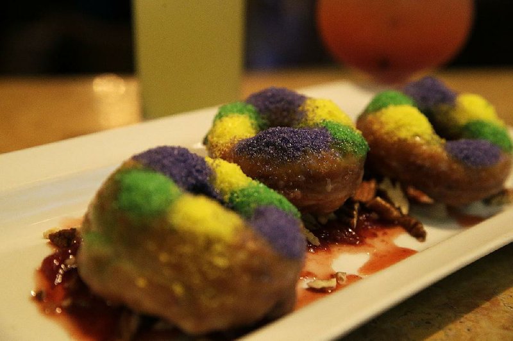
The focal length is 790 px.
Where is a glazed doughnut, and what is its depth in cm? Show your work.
Position in the image: (191, 243)
Edge pixels: (85, 216), (301, 268)
Size in the image = sqrt((301 - 85)**2 + (268 - 216)**2) = 222 px
True size ~ 7.5 cm
Depth = focal length * true size / size in the image = 790 * 7.5 / 222 = 26.7 cm
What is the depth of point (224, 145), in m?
0.36
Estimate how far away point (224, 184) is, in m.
0.30
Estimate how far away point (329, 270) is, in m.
0.33
